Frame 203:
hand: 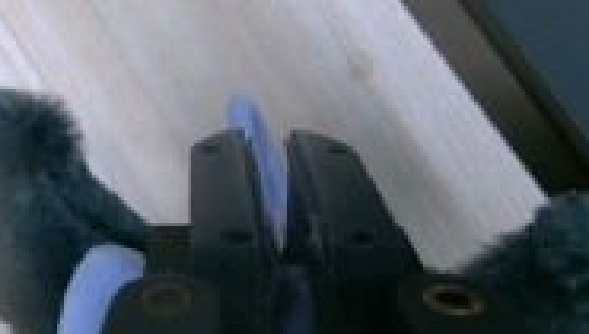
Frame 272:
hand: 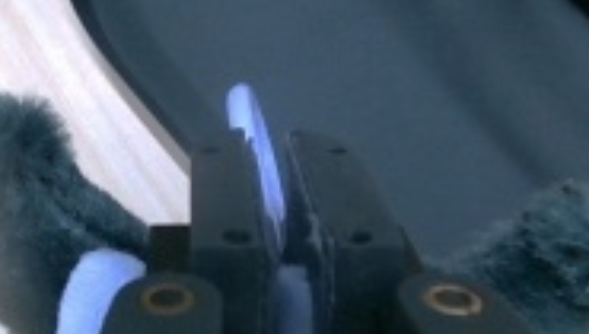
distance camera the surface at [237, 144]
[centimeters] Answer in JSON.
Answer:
{"result_cm": 10.8}
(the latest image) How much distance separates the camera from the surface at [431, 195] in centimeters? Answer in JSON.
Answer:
{"result_cm": 27.4}
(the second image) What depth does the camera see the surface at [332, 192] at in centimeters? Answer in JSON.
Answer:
{"result_cm": 9.0}
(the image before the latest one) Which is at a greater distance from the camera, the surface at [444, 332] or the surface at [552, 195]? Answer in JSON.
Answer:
{"result": "surface at [552, 195]"}
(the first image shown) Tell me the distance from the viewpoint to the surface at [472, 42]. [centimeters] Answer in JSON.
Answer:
{"result_cm": 15.0}
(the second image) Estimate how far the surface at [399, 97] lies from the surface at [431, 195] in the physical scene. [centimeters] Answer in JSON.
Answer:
{"result_cm": 4.0}
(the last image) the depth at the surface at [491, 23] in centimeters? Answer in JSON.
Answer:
{"result_cm": 27.8}
